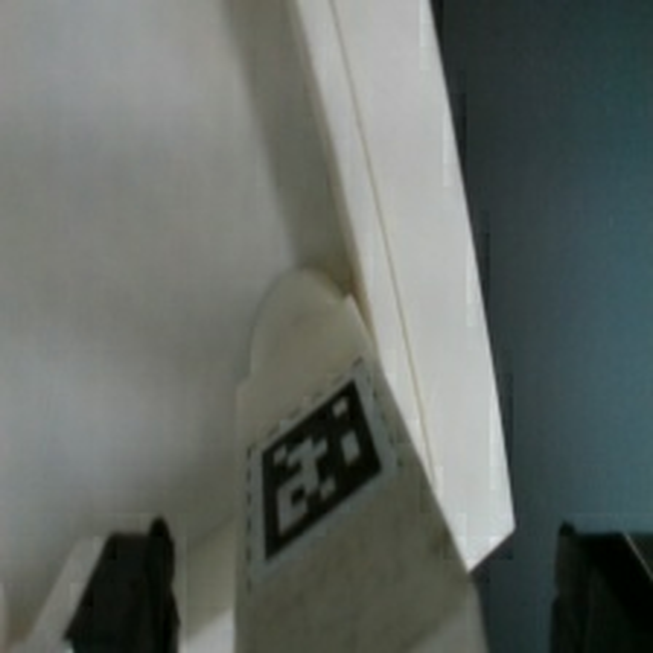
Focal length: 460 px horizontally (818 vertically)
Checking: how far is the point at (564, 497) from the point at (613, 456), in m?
0.021 meters
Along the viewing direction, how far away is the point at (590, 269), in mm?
161 millimeters
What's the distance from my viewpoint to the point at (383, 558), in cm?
6.4 centimeters
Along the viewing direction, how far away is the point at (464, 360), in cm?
12.5 centimeters
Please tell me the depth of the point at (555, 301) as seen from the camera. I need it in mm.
160 millimeters
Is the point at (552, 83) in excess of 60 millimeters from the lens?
yep
